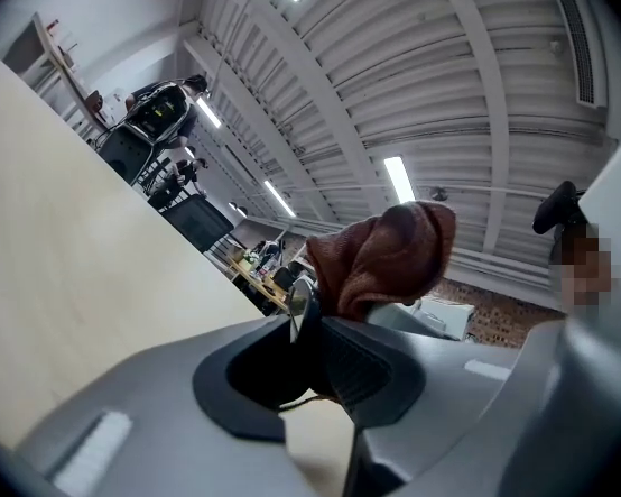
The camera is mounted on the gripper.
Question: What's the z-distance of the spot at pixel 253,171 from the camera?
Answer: The spot at pixel 253,171 sits about 4385 mm away.

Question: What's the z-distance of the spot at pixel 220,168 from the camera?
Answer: The spot at pixel 220,168 sits about 4250 mm away.

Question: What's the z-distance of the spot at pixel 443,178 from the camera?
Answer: The spot at pixel 443,178 sits about 1788 mm away.

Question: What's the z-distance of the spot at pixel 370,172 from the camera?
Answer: The spot at pixel 370,172 sits about 2404 mm away.

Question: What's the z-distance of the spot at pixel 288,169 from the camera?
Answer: The spot at pixel 288,169 sits about 3338 mm away.

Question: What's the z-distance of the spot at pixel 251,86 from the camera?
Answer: The spot at pixel 251,86 sits about 2216 mm away.

